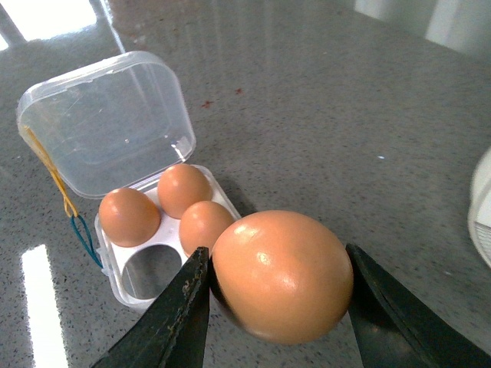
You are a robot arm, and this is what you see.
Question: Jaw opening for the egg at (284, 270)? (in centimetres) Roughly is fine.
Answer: That'd be about 4cm.

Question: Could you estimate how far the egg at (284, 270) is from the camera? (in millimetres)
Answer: Roughly 80mm from the viewpoint.

